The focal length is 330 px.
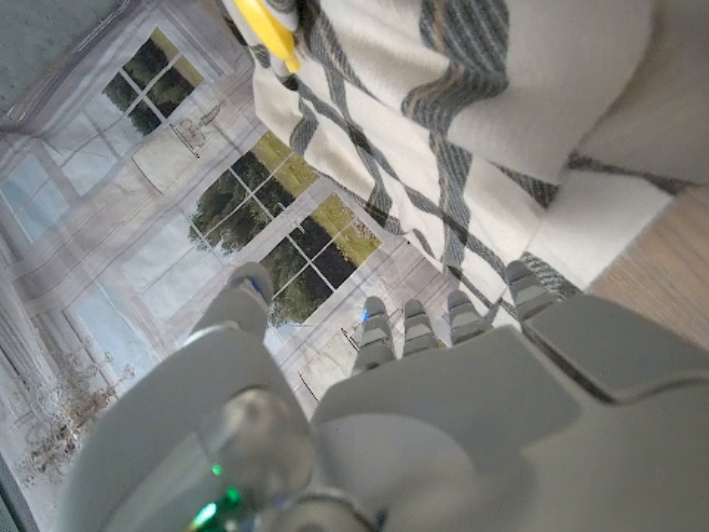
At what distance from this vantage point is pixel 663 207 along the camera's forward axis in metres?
0.130

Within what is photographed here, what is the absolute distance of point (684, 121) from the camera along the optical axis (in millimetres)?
105

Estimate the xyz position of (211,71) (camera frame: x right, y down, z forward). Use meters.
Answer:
(-0.316, -0.397, 0.761)

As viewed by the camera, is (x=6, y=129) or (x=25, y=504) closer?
(x=25, y=504)

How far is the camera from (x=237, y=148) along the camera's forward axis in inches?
28.53

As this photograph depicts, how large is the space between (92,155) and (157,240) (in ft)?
0.844

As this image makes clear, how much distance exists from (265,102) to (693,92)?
1.921 feet

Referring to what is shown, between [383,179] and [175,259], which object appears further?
[175,259]

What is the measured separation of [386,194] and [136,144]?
1.981 feet

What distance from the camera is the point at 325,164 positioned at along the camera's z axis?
1.779 ft

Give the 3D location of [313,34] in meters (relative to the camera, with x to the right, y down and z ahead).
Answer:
(-0.032, -0.170, 0.270)

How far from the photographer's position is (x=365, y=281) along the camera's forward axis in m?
0.623

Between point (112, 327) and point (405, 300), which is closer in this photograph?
point (405, 300)

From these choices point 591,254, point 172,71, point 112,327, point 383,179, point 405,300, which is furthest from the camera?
point 172,71

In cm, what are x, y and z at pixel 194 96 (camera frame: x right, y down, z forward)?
(-35.5, -34.6, 76.1)

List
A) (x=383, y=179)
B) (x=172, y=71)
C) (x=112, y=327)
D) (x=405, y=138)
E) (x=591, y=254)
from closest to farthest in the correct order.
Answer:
(x=591, y=254) → (x=405, y=138) → (x=383, y=179) → (x=112, y=327) → (x=172, y=71)

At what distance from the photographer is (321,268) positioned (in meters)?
0.643

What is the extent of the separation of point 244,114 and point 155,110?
0.211 metres

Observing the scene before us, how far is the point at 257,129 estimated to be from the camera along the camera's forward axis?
72.7 centimetres

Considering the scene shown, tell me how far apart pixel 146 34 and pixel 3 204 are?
47.3cm

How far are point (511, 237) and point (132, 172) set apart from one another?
2.628ft

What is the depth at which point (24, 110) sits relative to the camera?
82.7 cm

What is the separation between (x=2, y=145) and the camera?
81.3cm
